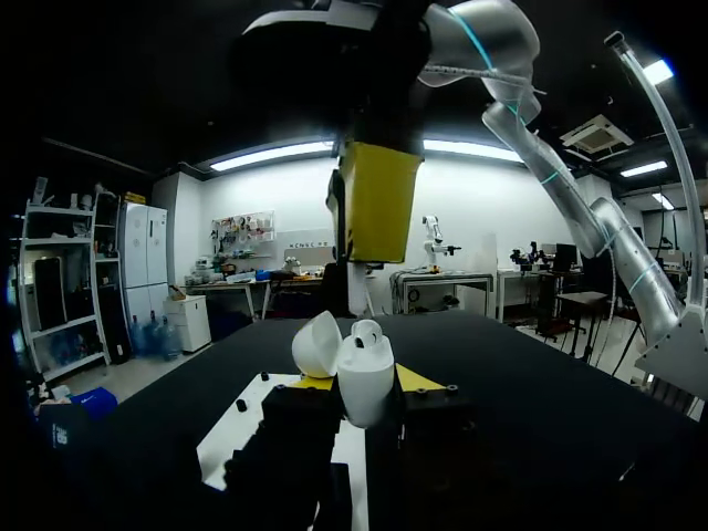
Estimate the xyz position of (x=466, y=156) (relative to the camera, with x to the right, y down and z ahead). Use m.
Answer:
(1.496, -1.907, 3.069)

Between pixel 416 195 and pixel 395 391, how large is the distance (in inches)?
128.62

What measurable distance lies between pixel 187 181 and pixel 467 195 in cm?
440.4

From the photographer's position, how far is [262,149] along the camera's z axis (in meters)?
2.52

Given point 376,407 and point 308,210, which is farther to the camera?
point 308,210

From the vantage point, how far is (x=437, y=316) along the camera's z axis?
0.65 metres

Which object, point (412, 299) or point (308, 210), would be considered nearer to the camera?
point (412, 299)

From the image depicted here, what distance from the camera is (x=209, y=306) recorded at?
8.897ft

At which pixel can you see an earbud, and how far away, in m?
[365,330], 0.116 m

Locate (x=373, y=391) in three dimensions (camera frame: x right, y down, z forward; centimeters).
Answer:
(0.1, 5.1, 9.7)

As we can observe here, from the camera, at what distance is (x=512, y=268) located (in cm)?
282.3

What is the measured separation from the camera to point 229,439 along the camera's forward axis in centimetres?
15.3

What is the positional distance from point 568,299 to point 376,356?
3.363 feet

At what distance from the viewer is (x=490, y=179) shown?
3.06 metres

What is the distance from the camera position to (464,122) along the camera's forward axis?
252.3 cm

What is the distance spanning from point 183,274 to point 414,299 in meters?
3.34

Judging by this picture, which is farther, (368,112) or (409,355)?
(409,355)

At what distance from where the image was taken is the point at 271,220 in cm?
305.0
